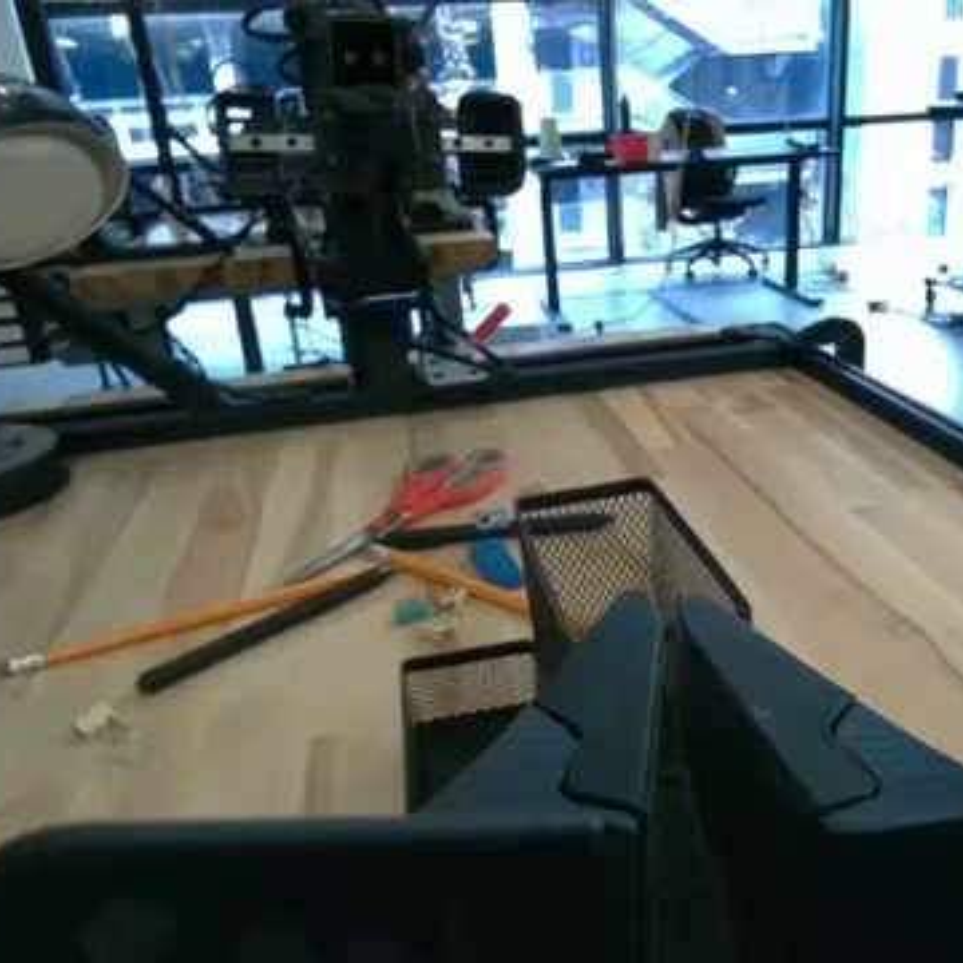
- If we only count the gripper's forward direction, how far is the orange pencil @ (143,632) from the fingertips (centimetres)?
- The orange pencil @ (143,632): 28.5 cm.
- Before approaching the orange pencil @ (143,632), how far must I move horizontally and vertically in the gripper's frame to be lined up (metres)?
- The gripper should go 0.241 m to the left and 0.170 m down.
